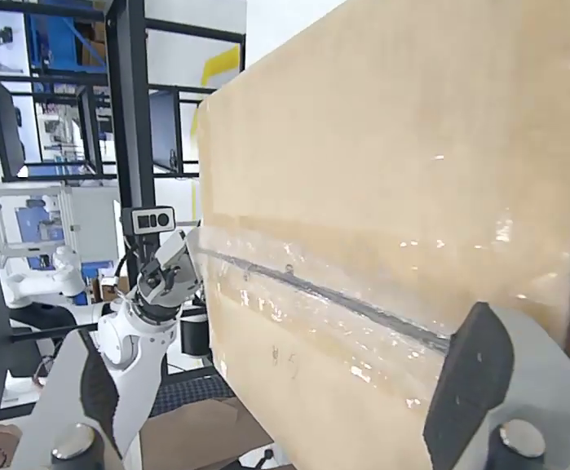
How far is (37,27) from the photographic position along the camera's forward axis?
3.01m

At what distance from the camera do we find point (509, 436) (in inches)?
2.58

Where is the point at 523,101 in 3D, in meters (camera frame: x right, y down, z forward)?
(0.067, -0.037, 0.113)

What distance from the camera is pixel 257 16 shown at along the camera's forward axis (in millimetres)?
620

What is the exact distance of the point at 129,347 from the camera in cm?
55.5

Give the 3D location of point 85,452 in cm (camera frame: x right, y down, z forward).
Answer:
(-3.8, 4.1, 7.0)

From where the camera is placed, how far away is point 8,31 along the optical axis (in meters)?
2.91

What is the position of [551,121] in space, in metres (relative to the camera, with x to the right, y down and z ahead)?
(0.071, -0.030, 0.106)

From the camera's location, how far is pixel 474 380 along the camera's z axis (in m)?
0.08

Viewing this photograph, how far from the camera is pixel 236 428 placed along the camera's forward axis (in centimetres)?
83.7

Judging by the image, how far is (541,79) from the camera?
0.11m

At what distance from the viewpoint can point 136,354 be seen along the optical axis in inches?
22.04
